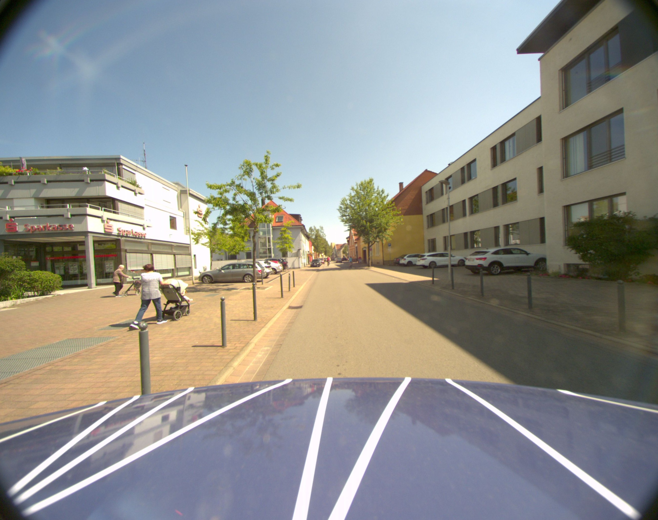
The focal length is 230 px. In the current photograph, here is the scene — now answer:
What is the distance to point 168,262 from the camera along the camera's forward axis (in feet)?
69.4

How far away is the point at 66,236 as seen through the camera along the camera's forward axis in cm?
1381

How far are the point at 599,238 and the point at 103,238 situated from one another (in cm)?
2505

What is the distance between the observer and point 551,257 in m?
11.9

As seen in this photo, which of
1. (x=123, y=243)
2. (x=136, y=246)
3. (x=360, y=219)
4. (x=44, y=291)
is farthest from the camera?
(x=360, y=219)

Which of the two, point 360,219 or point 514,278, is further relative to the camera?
point 360,219

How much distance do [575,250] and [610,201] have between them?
2900 mm

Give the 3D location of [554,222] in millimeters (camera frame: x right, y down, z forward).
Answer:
(11302, -2032, 11665)

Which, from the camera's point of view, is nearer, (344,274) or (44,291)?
(44,291)

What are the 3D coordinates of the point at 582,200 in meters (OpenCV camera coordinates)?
(11.27, -2.78, 10.33)

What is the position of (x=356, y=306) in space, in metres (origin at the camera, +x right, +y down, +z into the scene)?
(0.88, 1.48, 7.87)

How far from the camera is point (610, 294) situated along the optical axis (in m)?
7.33

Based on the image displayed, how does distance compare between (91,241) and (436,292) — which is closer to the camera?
(436,292)

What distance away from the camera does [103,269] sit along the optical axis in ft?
65.3

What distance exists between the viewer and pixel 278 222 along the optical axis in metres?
39.8

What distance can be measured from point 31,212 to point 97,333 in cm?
1495

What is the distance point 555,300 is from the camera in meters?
7.07

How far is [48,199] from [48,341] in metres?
18.2

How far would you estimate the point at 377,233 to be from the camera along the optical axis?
30338 millimetres

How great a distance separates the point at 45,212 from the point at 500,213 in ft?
101

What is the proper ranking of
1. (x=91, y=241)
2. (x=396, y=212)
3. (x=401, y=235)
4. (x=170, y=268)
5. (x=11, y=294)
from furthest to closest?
(x=401, y=235) → (x=396, y=212) → (x=170, y=268) → (x=91, y=241) → (x=11, y=294)

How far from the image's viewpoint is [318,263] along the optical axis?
135ft

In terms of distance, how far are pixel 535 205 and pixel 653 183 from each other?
780cm
